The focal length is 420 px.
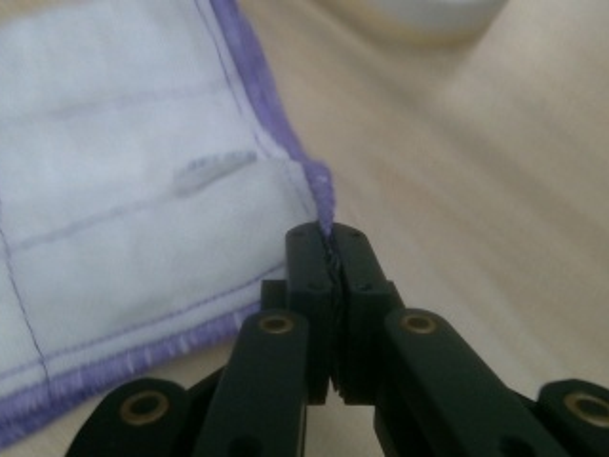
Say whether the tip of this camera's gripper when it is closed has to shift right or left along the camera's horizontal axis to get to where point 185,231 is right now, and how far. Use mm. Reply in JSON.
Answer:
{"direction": "left", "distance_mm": 38}

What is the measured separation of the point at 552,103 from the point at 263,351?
0.155 meters

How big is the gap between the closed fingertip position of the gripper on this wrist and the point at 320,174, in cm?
3.6

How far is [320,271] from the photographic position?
3.34 inches

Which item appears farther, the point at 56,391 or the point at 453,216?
the point at 453,216

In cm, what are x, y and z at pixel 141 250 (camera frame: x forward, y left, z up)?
(11.6, 4.7, -0.6)

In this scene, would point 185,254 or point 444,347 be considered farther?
point 185,254

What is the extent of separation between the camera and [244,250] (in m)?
0.120

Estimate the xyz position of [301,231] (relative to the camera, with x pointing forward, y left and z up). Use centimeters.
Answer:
(10.5, 0.1, -0.1)

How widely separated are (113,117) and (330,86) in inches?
3.13

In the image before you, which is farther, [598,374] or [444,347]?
[598,374]

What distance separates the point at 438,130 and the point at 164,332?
117 millimetres

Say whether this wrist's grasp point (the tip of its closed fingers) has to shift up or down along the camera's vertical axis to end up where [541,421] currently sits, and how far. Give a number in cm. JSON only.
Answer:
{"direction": "down", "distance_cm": 2.0}

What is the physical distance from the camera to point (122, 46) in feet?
0.507

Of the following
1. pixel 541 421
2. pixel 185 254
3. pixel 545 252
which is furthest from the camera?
pixel 545 252

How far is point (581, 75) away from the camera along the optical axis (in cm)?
16.7

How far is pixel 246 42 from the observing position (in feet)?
0.517

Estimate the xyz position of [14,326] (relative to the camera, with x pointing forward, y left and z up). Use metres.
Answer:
(0.104, 0.076, -0.026)

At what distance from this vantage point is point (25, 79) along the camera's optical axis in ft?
0.484

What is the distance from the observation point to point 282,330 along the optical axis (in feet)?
0.229

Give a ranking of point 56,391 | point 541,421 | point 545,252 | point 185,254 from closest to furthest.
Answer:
point 541,421 < point 56,391 < point 185,254 < point 545,252

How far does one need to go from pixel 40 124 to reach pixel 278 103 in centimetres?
8.6

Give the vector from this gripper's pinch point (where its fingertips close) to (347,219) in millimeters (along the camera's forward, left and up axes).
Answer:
(29, -12, 9)

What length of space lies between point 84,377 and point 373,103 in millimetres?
129

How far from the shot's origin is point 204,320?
110 millimetres

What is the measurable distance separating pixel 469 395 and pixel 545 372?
0.317 feet

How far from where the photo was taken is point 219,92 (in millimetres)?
152
